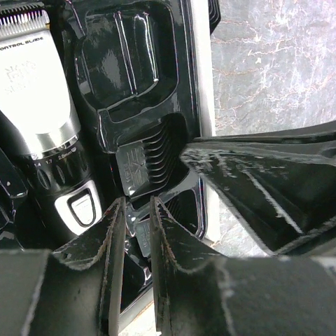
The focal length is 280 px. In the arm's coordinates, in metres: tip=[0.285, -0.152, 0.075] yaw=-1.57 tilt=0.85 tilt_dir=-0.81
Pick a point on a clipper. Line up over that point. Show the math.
Clipper: at (18, 91)
Where the gripper would land: (114, 190)
Gap right in the image ≈ -0.048 m
Gap up in the image ≈ 0.060 m
Image right, in the arm's axes = (cos(yaw), sin(yaw)) = (cos(-1.57), sin(-1.57)) = (0.001, -1.000)
Image up, in the arm's axes = (-sin(yaw), cos(yaw)) = (1.000, 0.001)
Move = gap right · image right + gap up · image up = -0.048 · (0.001, -1.000) + 0.060 · (1.000, 0.001) = (0.060, 0.048) m
New position = tip + move = (0.285, -0.152) + (0.060, 0.048) = (0.345, -0.104) m
Length of the move = √(0.060² + 0.048²) = 0.077 m
Already lined up (within 0.02 m)? 0.077 ≥ 0.02, so no
